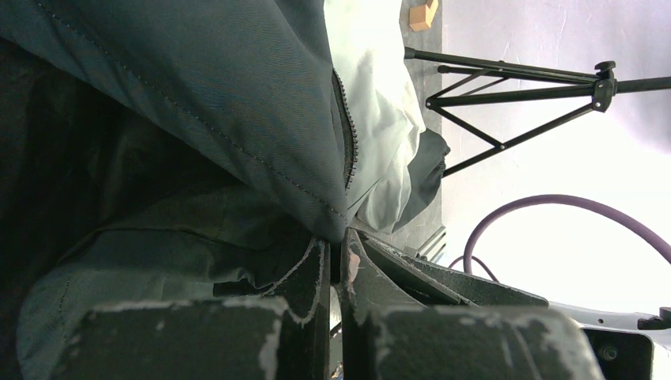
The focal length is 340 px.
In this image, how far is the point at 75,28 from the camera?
0.111 meters

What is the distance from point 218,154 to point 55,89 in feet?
0.291

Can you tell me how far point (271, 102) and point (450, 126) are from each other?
78.4cm

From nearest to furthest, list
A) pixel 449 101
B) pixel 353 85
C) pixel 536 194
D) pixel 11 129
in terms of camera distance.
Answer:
1. pixel 11 129
2. pixel 353 85
3. pixel 449 101
4. pixel 536 194

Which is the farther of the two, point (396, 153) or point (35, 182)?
point (396, 153)

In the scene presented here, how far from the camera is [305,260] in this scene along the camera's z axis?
0.341 feet

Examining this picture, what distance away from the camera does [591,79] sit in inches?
20.10

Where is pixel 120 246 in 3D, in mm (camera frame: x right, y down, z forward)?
(-104, 26, 159)

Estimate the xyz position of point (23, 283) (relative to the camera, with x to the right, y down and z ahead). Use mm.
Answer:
(-133, 39, 141)

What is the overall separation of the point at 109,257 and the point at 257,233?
6.8 cm

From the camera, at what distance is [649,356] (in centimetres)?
16.6

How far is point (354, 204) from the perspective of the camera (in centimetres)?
34.4

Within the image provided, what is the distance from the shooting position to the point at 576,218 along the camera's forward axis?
75.1 centimetres

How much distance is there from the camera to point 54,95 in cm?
14.6

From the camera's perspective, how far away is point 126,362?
0.030 metres

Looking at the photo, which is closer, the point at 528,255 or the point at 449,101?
the point at 449,101

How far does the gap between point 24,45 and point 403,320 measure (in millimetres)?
167
